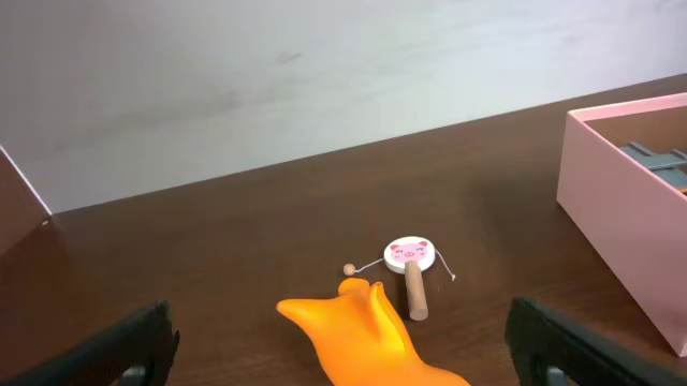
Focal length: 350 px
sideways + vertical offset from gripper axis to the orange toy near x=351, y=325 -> right: 0.5cm and down: 10.3cm
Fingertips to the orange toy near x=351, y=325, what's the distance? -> 13.9cm
